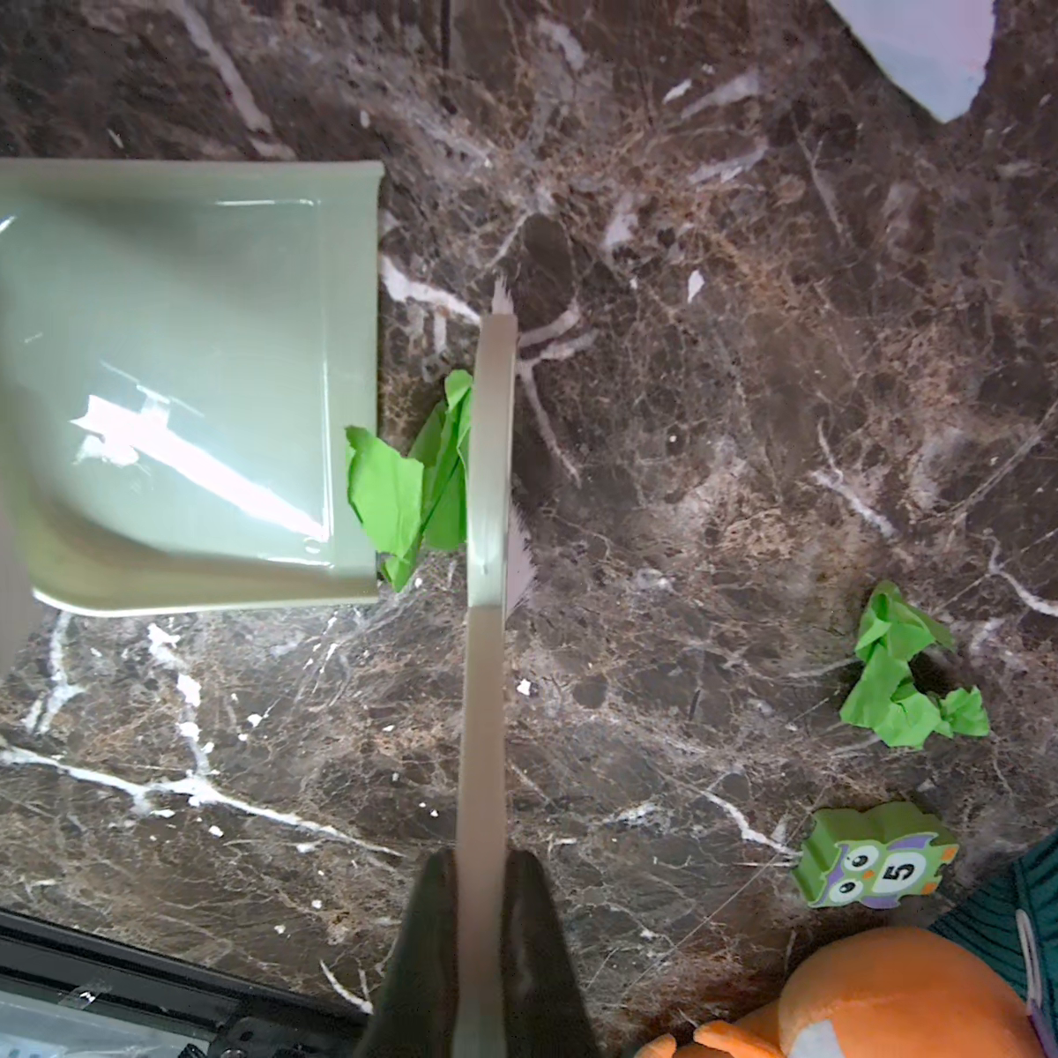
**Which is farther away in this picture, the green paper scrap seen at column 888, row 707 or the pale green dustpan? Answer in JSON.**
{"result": "green paper scrap"}

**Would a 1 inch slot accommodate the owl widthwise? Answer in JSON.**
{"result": false}

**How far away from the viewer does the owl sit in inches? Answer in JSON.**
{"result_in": 11.6}

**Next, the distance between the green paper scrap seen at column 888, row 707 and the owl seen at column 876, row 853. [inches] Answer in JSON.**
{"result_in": 3.6}

